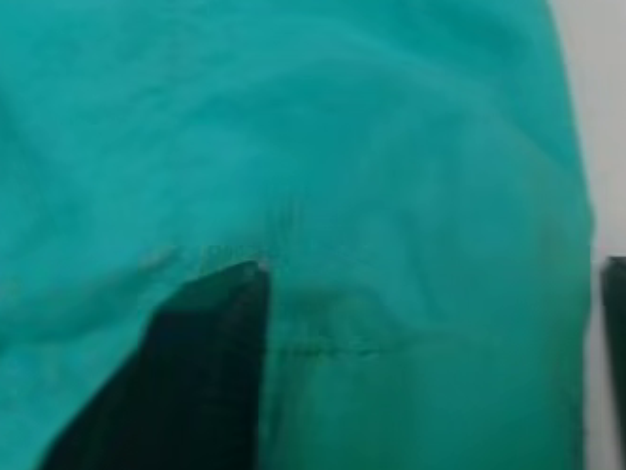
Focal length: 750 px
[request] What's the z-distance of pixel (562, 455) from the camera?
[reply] Its depth is about 0.088 m.
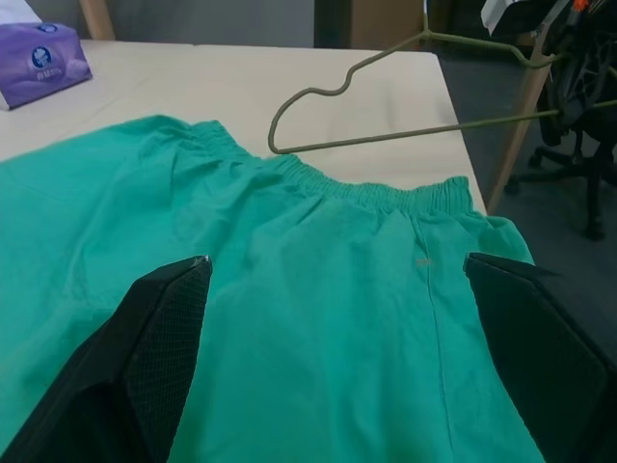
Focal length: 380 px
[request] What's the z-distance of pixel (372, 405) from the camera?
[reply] Its depth is about 0.145 m.
